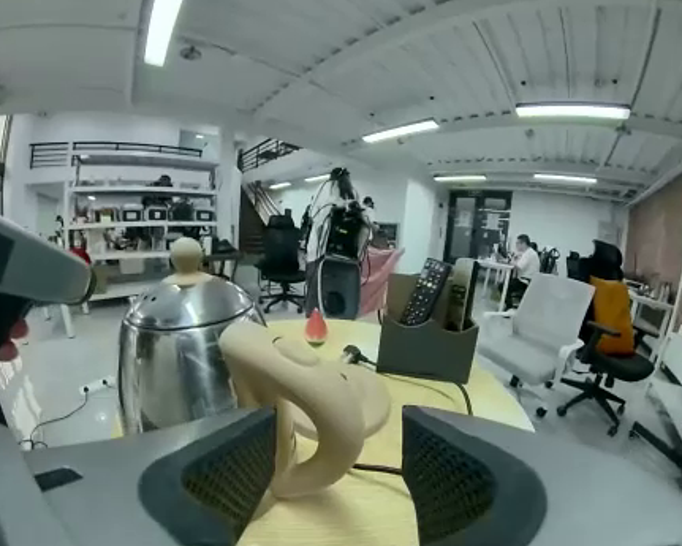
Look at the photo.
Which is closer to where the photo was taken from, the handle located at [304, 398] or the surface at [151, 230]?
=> The handle located at [304, 398].
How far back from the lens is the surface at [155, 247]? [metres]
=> 2.843 m.
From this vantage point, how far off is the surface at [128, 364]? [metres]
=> 0.122 m.
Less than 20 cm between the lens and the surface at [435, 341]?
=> No.
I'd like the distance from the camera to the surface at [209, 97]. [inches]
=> 112.1 in.
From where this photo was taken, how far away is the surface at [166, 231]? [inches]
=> 112.7 in.
